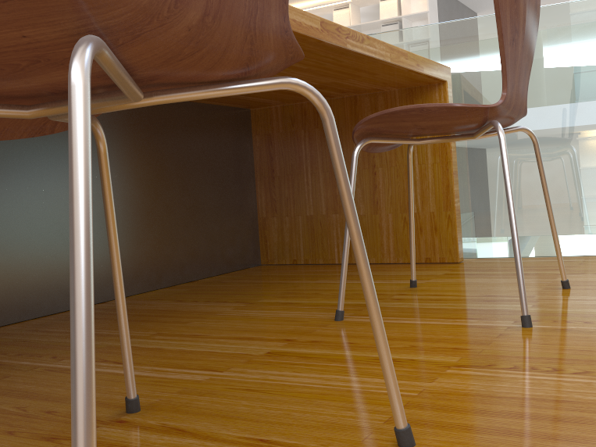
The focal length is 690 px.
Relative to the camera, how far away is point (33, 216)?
166 centimetres

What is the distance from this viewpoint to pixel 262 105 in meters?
2.39

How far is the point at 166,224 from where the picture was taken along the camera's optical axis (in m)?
2.06

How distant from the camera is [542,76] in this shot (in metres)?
2.08

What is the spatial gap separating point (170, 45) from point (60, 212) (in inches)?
52.3

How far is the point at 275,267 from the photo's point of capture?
2377 millimetres

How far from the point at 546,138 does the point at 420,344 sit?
1.21 metres

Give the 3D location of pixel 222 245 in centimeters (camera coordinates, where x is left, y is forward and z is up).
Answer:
(25, 229, -7)

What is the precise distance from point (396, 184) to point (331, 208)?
0.25 m

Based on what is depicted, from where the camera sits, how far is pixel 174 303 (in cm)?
173

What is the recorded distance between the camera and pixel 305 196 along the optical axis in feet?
7.78

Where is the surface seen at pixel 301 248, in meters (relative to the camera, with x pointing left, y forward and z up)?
(-0.01, 2.39, -0.09)

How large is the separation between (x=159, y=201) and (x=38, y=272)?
462mm

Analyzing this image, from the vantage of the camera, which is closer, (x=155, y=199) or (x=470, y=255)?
(x=155, y=199)

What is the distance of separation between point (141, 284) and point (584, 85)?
4.65 ft

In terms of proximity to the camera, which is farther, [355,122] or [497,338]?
[355,122]

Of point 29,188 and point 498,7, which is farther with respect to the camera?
point 29,188

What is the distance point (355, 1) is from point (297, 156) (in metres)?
7.14

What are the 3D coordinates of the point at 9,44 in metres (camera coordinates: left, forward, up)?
(0.18, 0.44, 0.11)

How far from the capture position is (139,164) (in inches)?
77.4

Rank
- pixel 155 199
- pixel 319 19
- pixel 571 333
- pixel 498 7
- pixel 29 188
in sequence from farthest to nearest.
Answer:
1. pixel 155 199
2. pixel 29 188
3. pixel 319 19
4. pixel 498 7
5. pixel 571 333

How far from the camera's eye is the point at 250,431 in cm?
77

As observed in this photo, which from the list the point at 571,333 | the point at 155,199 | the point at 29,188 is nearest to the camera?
the point at 571,333
